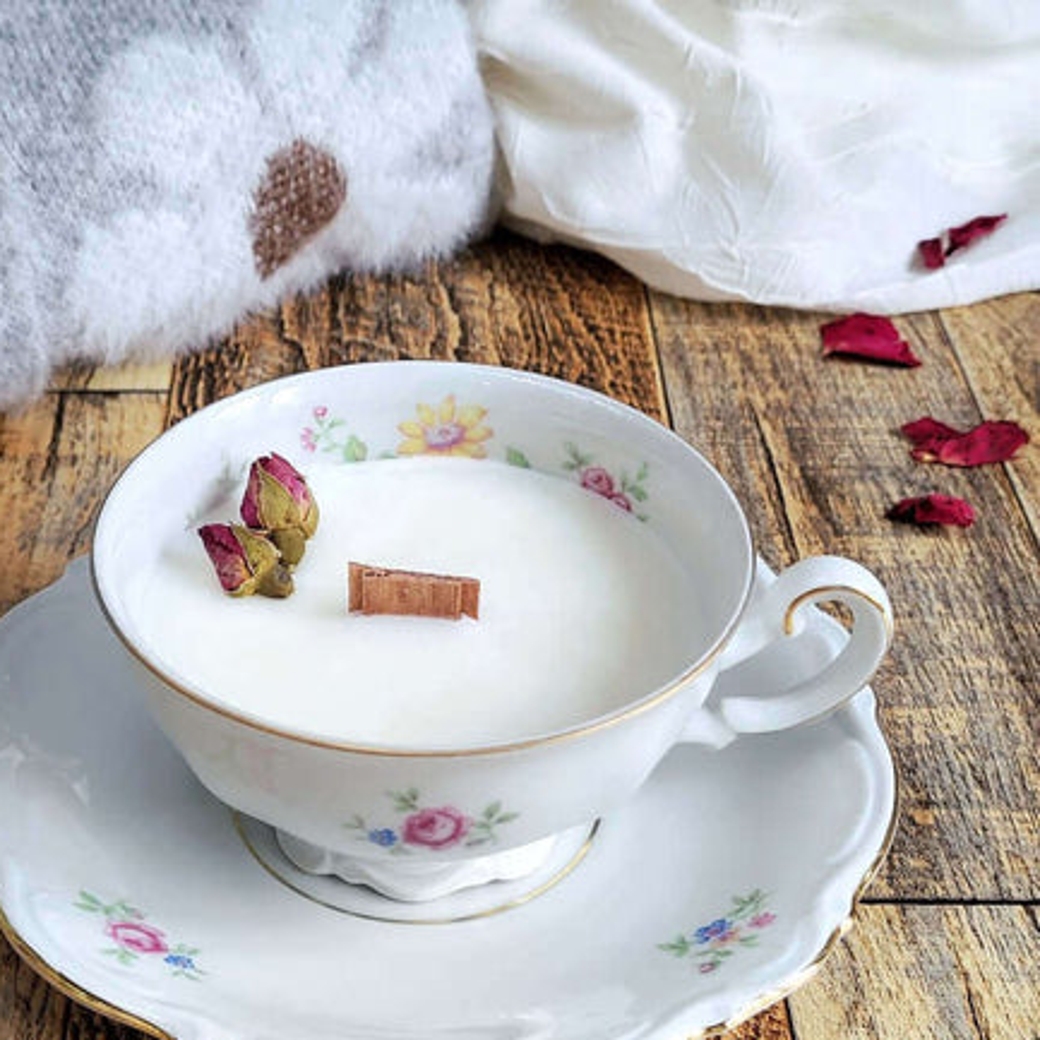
[request] How long is it, the porcelain teacup? Roughly is fine.
[reply] 12 cm
[request] will need to grip the porcelain teacup, how wide is it
Roughly is fine.
[reply] 8 cm
[request] how long the cup foot is? Roughly is fine.
[reply] 5 cm
[request] How long is the soy wax candle please? Roughly is fine.
[reply] 8 cm
